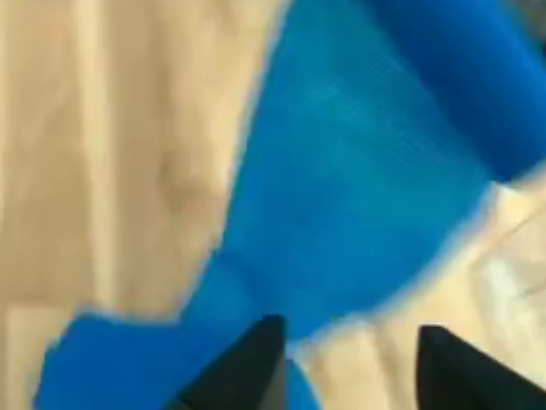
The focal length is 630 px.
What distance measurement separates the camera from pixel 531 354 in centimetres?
47.6

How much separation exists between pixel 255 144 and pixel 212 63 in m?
0.339

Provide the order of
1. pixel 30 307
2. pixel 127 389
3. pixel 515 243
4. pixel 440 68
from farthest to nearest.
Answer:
pixel 515 243 → pixel 30 307 → pixel 127 389 → pixel 440 68

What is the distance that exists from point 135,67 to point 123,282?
16.0 centimetres

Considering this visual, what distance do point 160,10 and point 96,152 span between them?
148 millimetres

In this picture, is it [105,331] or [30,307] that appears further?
[30,307]

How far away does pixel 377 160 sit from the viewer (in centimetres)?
13.7

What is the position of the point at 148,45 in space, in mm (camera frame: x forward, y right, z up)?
(445, -86, 110)

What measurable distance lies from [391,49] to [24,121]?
278 millimetres

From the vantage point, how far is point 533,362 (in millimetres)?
471

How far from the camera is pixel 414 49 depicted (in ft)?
0.443

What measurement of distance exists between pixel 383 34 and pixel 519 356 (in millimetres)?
399

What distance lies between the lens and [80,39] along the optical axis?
1.362ft

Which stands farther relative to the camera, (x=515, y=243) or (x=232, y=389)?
(x=515, y=243)

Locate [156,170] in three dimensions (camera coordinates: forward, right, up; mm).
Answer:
(390, -71, 21)

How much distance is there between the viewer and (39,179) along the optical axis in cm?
34.6

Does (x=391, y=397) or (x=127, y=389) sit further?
(x=391, y=397)

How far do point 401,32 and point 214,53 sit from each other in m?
0.355

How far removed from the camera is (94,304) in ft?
1.058

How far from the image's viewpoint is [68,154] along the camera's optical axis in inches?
14.31

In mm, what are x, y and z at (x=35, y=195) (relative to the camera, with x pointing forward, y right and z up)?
(339, -126, 5)

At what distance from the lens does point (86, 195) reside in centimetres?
35.5

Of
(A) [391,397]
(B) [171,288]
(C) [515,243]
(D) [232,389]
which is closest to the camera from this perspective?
(D) [232,389]
